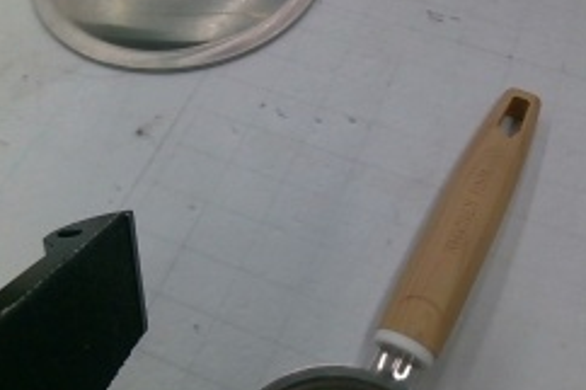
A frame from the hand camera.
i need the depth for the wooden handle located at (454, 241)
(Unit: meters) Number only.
0.179
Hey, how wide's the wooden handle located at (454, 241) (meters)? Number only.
0.022
